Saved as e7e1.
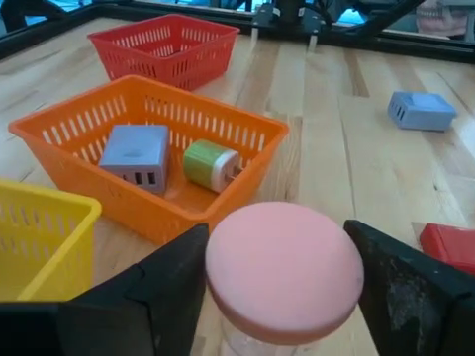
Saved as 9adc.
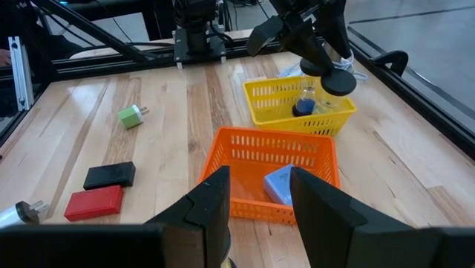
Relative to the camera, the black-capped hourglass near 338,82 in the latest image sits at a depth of 31.5 centimetres.
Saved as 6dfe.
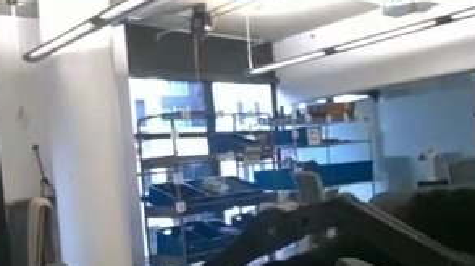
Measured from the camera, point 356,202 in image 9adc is 7.1 centimetres away.
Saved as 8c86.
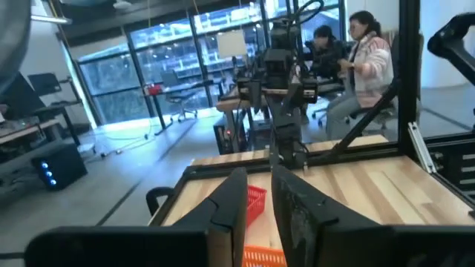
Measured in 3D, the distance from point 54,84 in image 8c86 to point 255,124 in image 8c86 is 341.6 centimetres.
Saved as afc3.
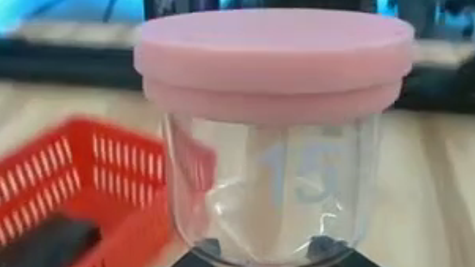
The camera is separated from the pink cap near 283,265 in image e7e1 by 8.5 centimetres.
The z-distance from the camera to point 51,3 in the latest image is 357.0 centimetres.
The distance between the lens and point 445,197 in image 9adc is 30.2 centimetres.
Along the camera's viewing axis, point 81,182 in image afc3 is 37.4 centimetres out.
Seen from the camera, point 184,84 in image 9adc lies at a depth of 53.3 centimetres.
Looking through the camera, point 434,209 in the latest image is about 36.8 centimetres away.
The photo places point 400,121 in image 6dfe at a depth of 554.8 centimetres.
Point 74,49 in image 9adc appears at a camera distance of 68.7 centimetres.
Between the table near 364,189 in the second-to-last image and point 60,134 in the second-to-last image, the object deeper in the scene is point 60,134 in the second-to-last image.
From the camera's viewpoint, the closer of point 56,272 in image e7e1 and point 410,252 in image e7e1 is point 410,252 in image e7e1.
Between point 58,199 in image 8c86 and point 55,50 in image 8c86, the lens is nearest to point 58,199 in image 8c86.
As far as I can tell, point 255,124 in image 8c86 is 338.7 centimetres from the camera.
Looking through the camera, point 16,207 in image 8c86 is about 299.5 centimetres away.
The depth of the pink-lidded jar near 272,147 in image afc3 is 7.0 centimetres.
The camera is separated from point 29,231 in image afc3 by 31.2 centimetres.
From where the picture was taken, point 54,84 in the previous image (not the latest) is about 394.6 centimetres away.
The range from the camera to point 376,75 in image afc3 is 6.7 centimetres.
